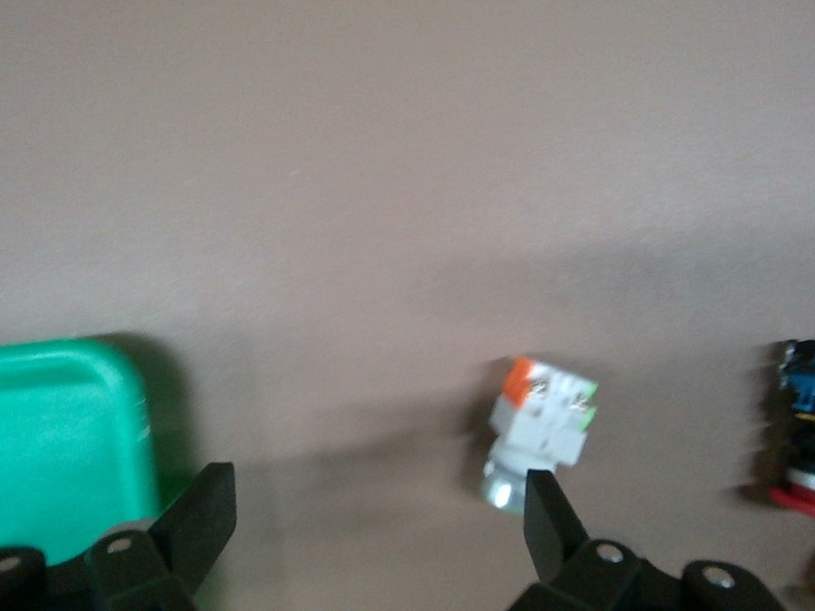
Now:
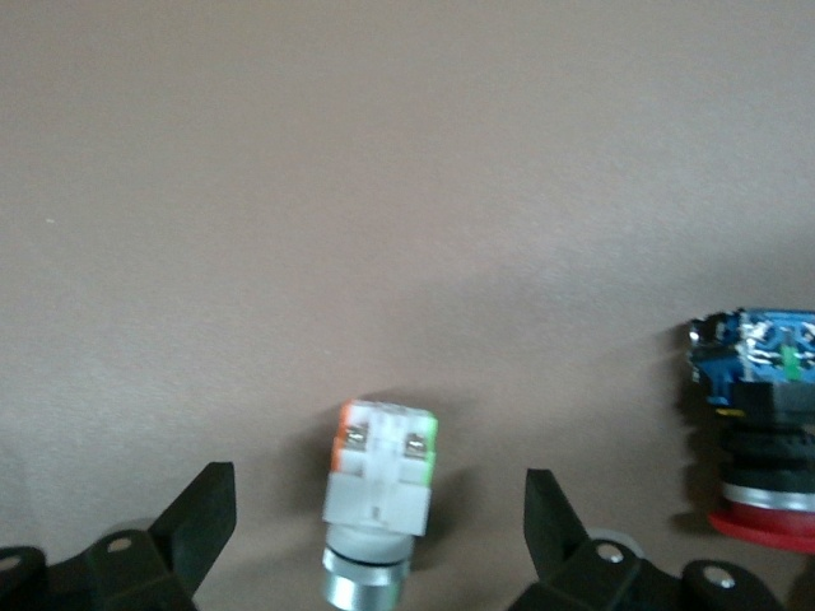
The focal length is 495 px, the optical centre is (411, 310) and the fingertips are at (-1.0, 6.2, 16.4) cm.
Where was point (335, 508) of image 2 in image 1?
[516, 435]
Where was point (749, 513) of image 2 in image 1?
[805, 493]
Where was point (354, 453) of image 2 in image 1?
[537, 400]
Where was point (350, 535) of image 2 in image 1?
[521, 456]
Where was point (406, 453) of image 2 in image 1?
[574, 406]
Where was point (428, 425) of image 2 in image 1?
[592, 389]
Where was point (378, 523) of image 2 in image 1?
[544, 452]
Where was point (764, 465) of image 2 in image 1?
out of view
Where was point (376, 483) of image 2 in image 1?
[549, 423]
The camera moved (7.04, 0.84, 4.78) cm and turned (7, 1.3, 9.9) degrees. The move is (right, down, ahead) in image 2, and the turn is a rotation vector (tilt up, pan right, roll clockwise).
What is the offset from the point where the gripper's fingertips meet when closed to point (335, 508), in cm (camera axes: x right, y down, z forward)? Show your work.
Match in image 1: (516, 435)
Lens distortion: small
Without the rotation = (516, 435) rotated by (-7, -1.3, -9.9) degrees = (534, 481)
Disparity in x = 534 - 335 = 199 px
Pixels from centre = 534 - 411 = 123 px
Depth = (focal length * move right - pixels from centre * move ahead) / disparity = (495 * 7.04 - 123 * 4.78) / 199 = (3484.8 - 587.94) / 199 = 2896.86 / 199 = 14.6 cm
Right of the camera = (x - centre x) * depth / focal length = (335 - 411) * 14.6 / 495 = -2.2 cm
Down from the camera = (y - centre y) * depth / focal length = (508 - 310) * 14.6 / 495 = 5.8 cm
Offset = (right, down, depth) - fingertips = (-2.2, 5.8, 14.6) - (-1.0, 6.2, 16.4) = (-1.2, -0.4, -1.8) cm
Between the fingers? yes
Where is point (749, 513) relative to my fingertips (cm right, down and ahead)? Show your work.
Match in image 1: (805, 493)
Lens distortion: small
Without the rotation = (805, 493) rotated by (-7, -1.3, -9.9) degrees = (836, 487)
Disparity in x = 836 - 749 = 87 px
Pixels from centre = 836 - 411 = 425 px
Depth = (focal length * move right - pixels from centre * move ahead) / disparity = (495 * 7.04 - 425 * 4.78) / 87 = (3484.8 - 2031.5) / 87 = 1453.3 / 87 = 16.7 cm
Right of the camera = (x - centre x) * depth / focal length = (749 - 411) * 16.7 / 495 = 11.4 cm
Down from the camera = (y - centre y) * depth / focal length = (513 - 310) * 16.7 / 495 = 6.8 cm
Offset = (right, down, depth) - fingertips = (11.4, 6.8, 16.7) - (-1.0, 6.2, 16.4) = (12.4, 0.6, 0.3) cm
Between the fingers? no
